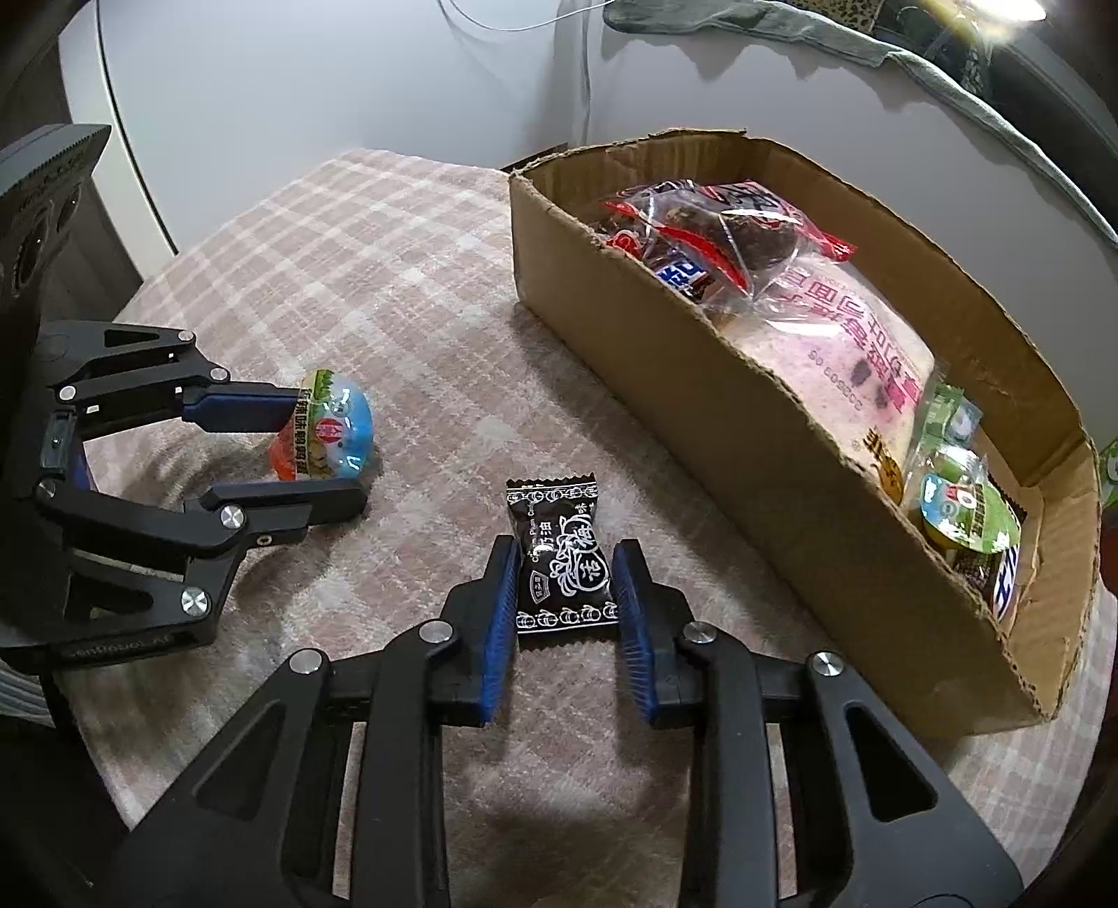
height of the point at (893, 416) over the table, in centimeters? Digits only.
3.7

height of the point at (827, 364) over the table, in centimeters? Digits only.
4.4

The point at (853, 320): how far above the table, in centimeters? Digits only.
4.6

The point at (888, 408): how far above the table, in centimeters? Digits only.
3.8

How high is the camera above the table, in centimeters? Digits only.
12.6

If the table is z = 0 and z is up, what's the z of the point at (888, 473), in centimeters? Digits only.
4.2

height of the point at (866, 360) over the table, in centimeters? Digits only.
4.2

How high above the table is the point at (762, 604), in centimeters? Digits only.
0.0

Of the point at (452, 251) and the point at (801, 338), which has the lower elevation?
point at (452, 251)

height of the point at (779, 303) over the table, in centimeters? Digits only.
4.4

